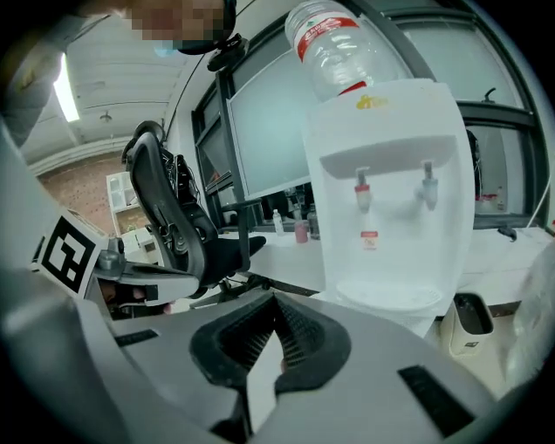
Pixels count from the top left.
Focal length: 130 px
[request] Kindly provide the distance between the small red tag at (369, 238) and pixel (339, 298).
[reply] Looks like 163 mm.
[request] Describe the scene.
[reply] A gripper is in the foreground of an indoor room, facing a white water dispenser with a large clear jug on top. A black office chair stands to the left, and windows line the wall behind. A small bin sits on the floor to the right of the dispenser.
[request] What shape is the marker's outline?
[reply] The black and white marker has a square outline.
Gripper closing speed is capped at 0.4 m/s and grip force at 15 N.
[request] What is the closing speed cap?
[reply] 0.4 m/s
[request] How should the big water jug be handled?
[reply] Keep it upright and use two hands.
